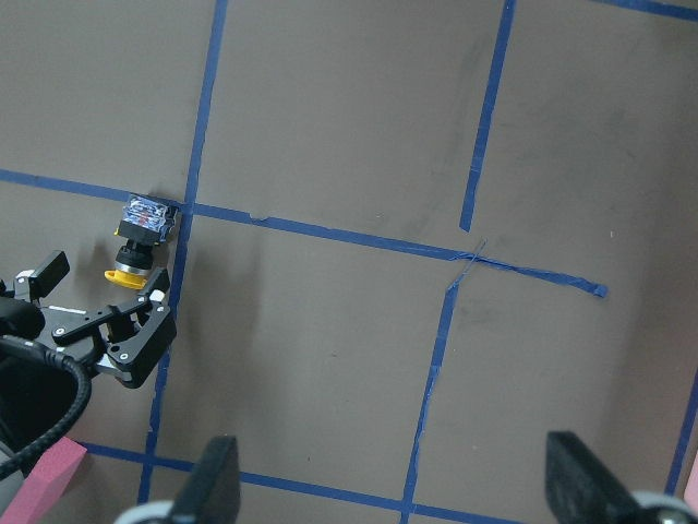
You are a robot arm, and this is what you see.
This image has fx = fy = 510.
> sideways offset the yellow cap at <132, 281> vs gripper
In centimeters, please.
19.7 to the left
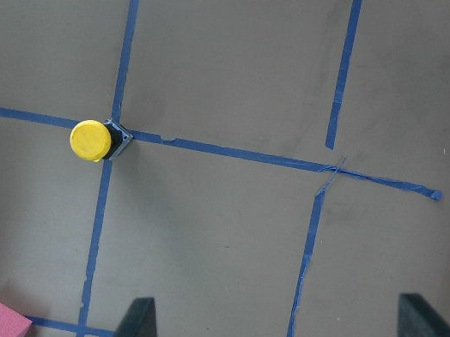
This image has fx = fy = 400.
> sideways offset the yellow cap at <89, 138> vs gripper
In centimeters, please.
15.9 to the left
